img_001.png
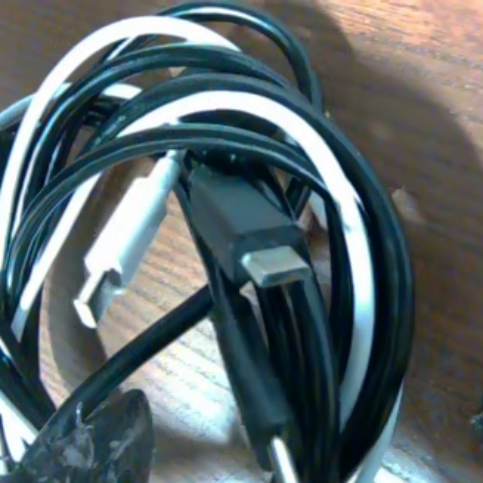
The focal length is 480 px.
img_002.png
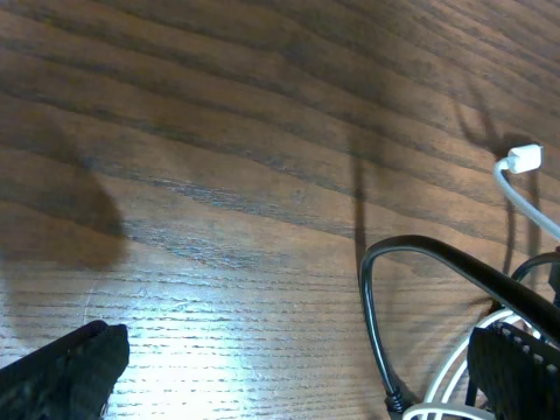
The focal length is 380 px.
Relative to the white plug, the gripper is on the left.
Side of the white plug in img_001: left.
